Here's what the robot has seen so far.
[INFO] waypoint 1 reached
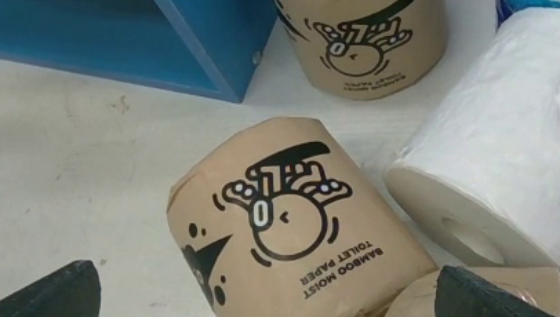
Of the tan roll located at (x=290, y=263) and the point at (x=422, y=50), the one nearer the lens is the tan roll located at (x=290, y=263).
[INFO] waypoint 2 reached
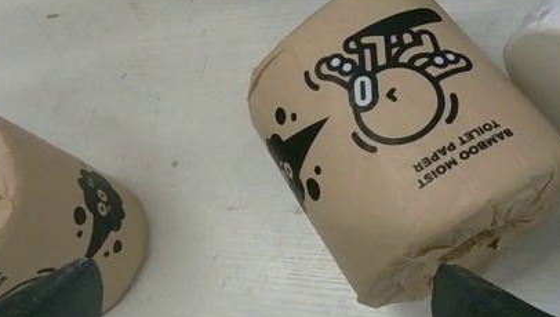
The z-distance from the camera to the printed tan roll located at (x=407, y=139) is 8.9 inches.
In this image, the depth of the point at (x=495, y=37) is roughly 13.1 inches.
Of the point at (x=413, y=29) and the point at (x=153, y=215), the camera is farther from the point at (x=153, y=215).
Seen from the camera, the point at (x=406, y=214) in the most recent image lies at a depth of 8.7 inches.
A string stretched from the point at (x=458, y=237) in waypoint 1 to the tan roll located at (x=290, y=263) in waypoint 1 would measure 3.8 inches.
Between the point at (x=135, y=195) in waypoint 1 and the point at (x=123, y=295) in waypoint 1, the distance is 2.9 inches.
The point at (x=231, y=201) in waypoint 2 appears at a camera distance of 14.3 inches.
